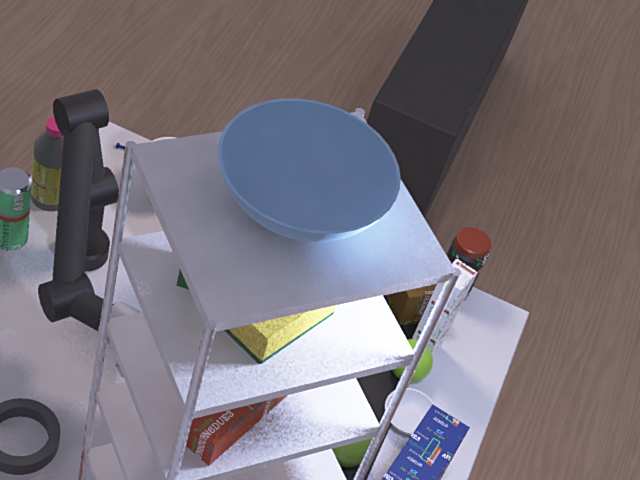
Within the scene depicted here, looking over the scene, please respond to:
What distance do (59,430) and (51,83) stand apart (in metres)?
1.499

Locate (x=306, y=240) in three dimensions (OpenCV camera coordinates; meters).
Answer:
(-0.011, 0.000, 1.048)

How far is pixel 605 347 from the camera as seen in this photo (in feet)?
9.201

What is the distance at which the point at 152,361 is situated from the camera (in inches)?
50.66

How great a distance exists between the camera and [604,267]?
2.973 metres

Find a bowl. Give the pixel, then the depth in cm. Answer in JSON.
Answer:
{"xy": [308, 169], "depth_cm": 113.8}

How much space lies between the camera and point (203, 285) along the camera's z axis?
1.028 metres

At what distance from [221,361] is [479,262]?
2.739 ft

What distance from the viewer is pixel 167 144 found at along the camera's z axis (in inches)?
44.34

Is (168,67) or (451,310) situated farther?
(168,67)

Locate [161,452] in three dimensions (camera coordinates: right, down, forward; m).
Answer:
(-0.157, 0.210, 1.218)

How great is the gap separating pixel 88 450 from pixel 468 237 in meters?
0.704

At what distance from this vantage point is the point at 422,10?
3.492 metres

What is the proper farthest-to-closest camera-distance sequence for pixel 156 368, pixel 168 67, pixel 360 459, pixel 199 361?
pixel 168 67
pixel 360 459
pixel 156 368
pixel 199 361

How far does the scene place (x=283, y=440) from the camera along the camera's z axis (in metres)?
1.258

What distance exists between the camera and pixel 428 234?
112.4 centimetres

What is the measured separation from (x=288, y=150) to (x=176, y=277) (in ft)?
0.566

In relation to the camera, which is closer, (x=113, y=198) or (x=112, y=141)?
(x=113, y=198)
